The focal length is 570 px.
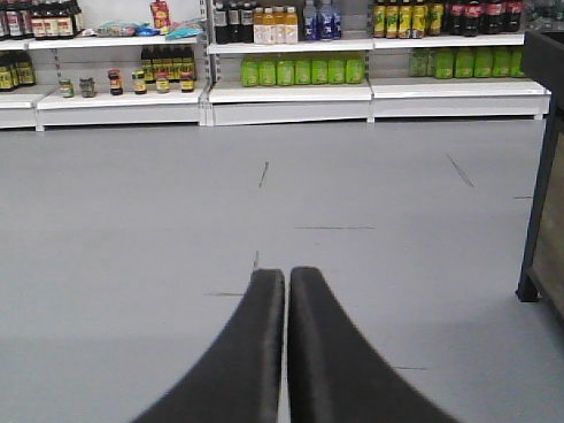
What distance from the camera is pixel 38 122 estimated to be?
10.268 ft

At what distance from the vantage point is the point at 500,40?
9.583 feet

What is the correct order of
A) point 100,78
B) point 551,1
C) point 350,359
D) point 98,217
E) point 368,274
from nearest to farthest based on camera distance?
point 350,359
point 368,274
point 98,217
point 551,1
point 100,78

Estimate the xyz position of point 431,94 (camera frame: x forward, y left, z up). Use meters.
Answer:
(2.998, -0.793, 0.621)

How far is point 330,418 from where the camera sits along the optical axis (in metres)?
0.07

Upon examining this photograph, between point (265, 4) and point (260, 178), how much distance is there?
1215mm

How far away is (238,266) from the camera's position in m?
1.87

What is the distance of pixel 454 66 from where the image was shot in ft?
10.34

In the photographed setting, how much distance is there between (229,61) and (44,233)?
1664 millimetres

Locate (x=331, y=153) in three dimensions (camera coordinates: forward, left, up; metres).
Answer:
(2.699, -0.234, 0.277)

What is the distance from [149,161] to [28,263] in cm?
89.5

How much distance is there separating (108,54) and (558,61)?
2.74 metres

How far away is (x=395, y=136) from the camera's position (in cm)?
287.1

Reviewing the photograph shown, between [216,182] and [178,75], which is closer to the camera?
[216,182]

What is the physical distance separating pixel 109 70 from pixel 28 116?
51.0 centimetres

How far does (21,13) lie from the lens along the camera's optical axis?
118.96 inches

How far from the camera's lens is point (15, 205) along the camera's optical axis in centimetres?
232.8

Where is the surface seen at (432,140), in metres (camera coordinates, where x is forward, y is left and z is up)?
(2.806, -0.743, 0.351)

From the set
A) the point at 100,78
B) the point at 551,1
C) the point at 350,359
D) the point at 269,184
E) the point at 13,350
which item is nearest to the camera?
the point at 350,359

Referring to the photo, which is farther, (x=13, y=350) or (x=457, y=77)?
(x=457, y=77)

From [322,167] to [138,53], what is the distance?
1479mm

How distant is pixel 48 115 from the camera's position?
3.11m

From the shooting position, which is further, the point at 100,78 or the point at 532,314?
the point at 100,78
